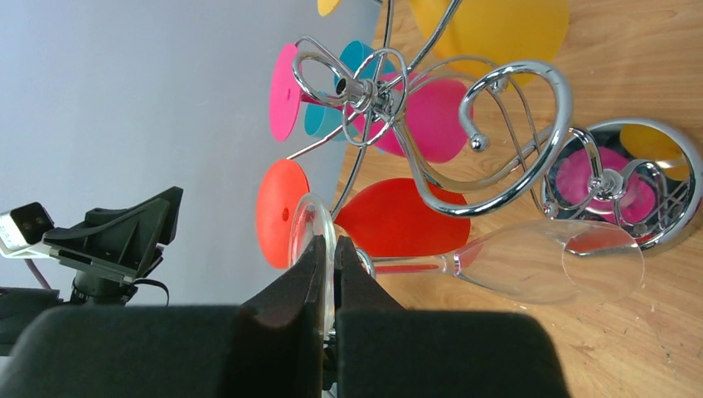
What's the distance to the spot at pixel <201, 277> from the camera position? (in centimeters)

81.2 centimeters

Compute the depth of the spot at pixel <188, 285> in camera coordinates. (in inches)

31.6 inches

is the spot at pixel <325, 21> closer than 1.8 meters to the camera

yes

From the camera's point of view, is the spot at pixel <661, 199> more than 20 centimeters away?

yes

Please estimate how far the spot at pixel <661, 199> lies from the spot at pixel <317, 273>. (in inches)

14.6 inches

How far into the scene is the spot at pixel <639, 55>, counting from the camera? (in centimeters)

36.8 centimeters

